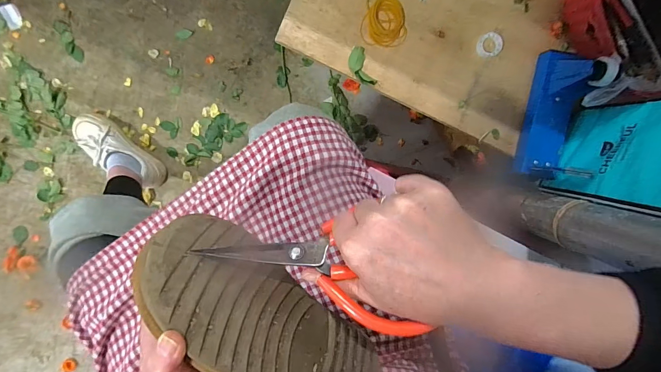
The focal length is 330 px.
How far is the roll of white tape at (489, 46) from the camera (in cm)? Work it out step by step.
Endpoints: (476, 44), (503, 44)
True span ≈ 4.6 cm
Apparent span = 503 - 476 = 27 px
Depth = focal length × true span / apparent span = 330 × 4.6 / 27 = 56.2 cm
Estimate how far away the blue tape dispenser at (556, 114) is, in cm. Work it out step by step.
Endpoints: (569, 52), (540, 178)
True span ≈ 20.6 cm
Apparent span = √((569 - 540)² + (178 - 52)²) = 129 px
Depth = focal length × true span / apparent span = 330 × 20.6 / 129 = 52.7 cm
